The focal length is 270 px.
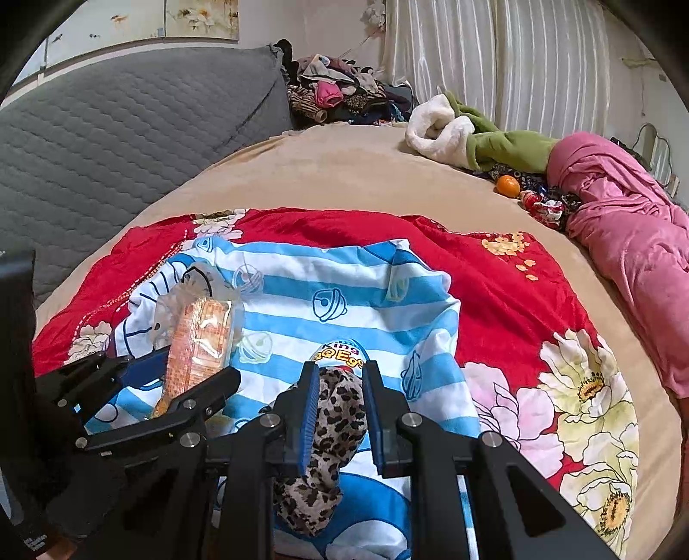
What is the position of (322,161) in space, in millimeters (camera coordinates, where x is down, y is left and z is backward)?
(-391, 55, -666)

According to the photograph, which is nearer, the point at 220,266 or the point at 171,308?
the point at 171,308

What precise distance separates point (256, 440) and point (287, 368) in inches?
5.95

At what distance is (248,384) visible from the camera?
8.16 inches

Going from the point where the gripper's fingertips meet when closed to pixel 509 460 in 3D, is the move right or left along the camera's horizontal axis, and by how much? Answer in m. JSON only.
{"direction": "right", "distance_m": 0.043}

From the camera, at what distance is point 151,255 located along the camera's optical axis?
13.68 inches

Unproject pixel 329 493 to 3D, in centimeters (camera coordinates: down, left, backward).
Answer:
(9.6, 0.6, -10.6)

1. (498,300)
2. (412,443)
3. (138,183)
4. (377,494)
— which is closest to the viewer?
(412,443)

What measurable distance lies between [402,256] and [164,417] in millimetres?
200

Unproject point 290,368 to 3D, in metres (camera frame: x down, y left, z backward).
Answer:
(0.057, 0.044, -0.217)

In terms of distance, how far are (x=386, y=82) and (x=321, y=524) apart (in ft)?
8.21

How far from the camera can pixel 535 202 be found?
0.44 meters

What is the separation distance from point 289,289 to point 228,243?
0.327ft

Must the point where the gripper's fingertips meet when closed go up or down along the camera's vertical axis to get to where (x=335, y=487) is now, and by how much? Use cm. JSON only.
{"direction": "down", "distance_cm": 5.9}

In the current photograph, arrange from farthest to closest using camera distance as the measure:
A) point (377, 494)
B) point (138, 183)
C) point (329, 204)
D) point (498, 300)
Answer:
point (138, 183), point (329, 204), point (498, 300), point (377, 494)

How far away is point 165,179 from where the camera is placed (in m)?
0.64

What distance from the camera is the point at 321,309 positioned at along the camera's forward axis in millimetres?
258

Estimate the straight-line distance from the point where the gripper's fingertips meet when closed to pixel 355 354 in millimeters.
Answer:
48

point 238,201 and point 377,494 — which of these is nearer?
point 377,494

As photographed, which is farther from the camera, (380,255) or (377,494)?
(380,255)

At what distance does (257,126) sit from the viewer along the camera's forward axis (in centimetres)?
101.2

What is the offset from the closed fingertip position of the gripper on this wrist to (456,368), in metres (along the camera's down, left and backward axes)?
(0.007, -0.073, -0.027)

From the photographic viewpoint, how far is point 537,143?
17.18 inches

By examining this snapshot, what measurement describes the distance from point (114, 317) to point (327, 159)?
25.84 inches

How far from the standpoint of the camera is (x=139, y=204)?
571mm

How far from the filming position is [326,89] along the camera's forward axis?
1168mm

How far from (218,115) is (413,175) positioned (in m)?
0.82
